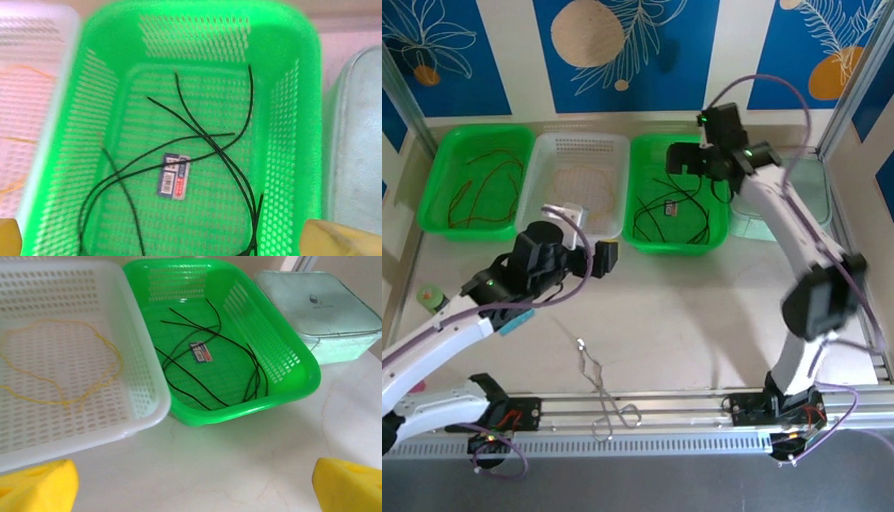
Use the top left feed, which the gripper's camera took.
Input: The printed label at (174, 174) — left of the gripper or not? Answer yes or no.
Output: no
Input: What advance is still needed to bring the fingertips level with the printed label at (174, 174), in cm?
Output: 22.1 cm in the pointing direction.
